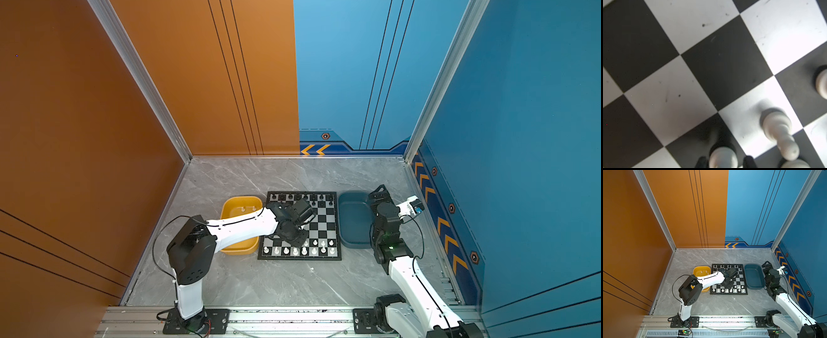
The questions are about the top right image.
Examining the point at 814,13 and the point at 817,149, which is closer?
the point at 814,13

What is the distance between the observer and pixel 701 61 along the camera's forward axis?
0.100 m

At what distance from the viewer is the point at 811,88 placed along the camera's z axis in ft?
0.345

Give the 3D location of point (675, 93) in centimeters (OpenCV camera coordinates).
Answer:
(-2.0, 0.4, 10.6)

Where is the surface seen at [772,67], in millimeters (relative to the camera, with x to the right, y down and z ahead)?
(31, -9, 101)

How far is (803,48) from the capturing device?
0.322ft

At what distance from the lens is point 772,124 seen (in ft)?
0.345

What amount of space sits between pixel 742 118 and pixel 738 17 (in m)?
0.052

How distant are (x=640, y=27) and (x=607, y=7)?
0.017 m

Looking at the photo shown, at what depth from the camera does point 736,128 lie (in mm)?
113

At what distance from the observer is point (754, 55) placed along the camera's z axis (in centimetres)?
9.9

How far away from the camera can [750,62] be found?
0.330 feet

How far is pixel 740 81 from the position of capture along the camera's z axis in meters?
0.104

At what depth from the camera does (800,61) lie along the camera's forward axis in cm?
10.0

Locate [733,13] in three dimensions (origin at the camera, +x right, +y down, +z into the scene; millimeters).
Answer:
(9, -33, 92)

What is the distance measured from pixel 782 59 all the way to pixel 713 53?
0.036 m

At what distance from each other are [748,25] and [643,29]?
5.2cm

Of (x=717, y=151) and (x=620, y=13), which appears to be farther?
(x=717, y=151)

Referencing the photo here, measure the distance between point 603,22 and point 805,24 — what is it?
3.91 inches

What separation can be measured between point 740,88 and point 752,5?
1.62 inches

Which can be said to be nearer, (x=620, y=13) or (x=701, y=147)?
(x=620, y=13)
